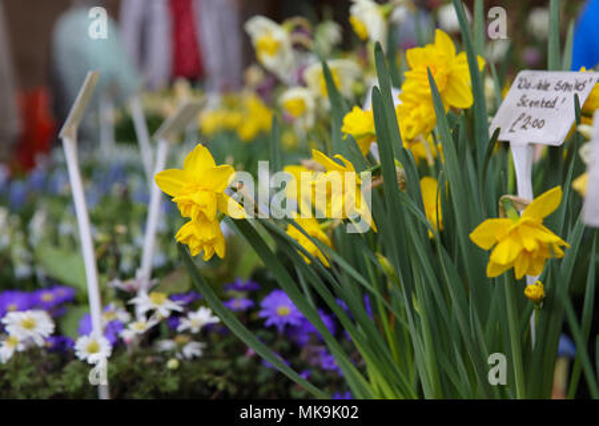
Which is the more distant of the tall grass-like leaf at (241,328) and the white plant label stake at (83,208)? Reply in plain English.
The white plant label stake lies farther out.

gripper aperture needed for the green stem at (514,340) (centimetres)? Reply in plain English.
Maybe 0.5cm.

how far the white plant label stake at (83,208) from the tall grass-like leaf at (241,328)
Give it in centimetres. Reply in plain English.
It's about 16.2cm.

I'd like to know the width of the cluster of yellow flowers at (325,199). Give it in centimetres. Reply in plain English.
Something like 5.5cm.

